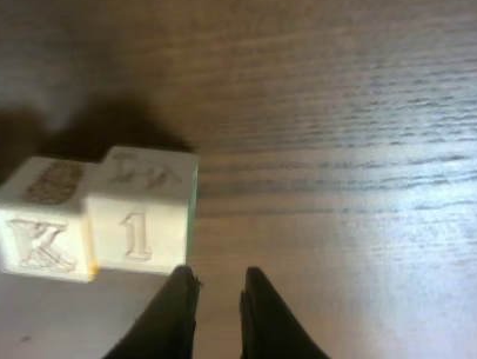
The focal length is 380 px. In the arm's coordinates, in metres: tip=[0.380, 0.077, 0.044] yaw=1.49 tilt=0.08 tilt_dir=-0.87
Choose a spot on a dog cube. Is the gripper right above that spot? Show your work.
Dog cube: pixel (142, 183)
Spot straight below the gripper: (224, 174)
Offset right in the image ≈ -0.025 m
Offset up in the image ≈ 0.010 m (measured parallel to the ground, though from here the point appears below the landing spot)
Image right, in the arm's axes = (cos(yaw), sin(yaw)) = (cos(1.49), sin(1.49)) = (0.081, 0.997)
Image up, in the arm's axes = (-sin(yaw), cos(yaw)) = (-0.997, 0.081)
Move = offset right * image right + offset up * image up = -0.025 * (0.081, 0.997) + 0.010 * (-0.997, 0.081) = (-0.012, -0.024) m
New position = tip + move = (0.380, 0.077) + (-0.012, -0.024) = (0.368, 0.053) m
Length of the move = sqrt((-0.012)^2 + (-0.024)^2) = 0.027 m
Lined up (within 0.02 m)? 0.027 >= 0.02, so no
